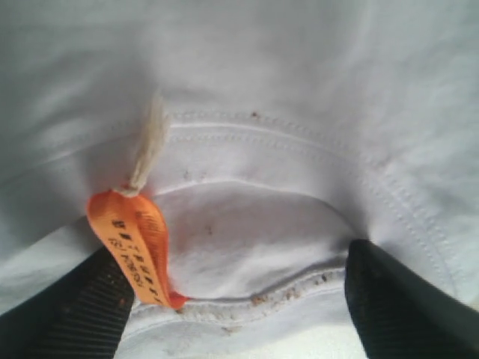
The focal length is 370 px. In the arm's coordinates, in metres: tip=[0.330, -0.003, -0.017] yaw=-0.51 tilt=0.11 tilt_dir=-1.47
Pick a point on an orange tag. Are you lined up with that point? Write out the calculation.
Orange tag: at (129, 224)
Spot straight below the gripper: (243, 267)
Gap right in the picture ≈ -0.031 m
Gap up in the picture ≈ 0.029 m
Picture right, in the arm's axes = (cos(yaw), sin(yaw)) = (cos(-0.51), sin(-0.51)) = (0.873, -0.488)
Picture up, in the arm's axes = (-sin(yaw), cos(yaw)) = (0.488, 0.873)
Move = gap right × picture right + gap up × picture up = -0.031 × (0.873, -0.488) + 0.029 × (0.488, 0.873) = (-0.013, 0.040) m
Target = tip + move = (0.330, -0.003) + (-0.013, 0.040) = (0.317, 0.037) m
Length of the move = √((-0.013)² + 0.040²) = 0.042 m
Lined up (within 0.02 m)? 0.042 ≥ 0.02, so no
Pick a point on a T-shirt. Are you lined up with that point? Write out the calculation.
T-shirt: at (325, 131)
Spot straight below the gripper: (243, 267)
Gap right in the picture ≈ 0.019 m
Gap up in the picture ≈ 0.051 m
Picture right, in the arm's axes = (cos(yaw), sin(yaw)) = (cos(-0.51), sin(-0.51)) = (0.873, -0.488)
Picture up, in the arm's axes = (-sin(yaw), cos(yaw)) = (0.488, 0.873)
Move = gap right × picture right + gap up × picture up = 0.019 × (0.873, -0.488) + 0.051 × (0.488, 0.873) = (0.041, 0.035) m
Target = tip + move = (0.330, -0.003) + (0.041, 0.035) = (0.371, 0.032) m
Length of the move = √(0.041² + 0.035²) = 0.054 m
Lined up (within 0.02 m)? 0.054 ≥ 0.02, so no
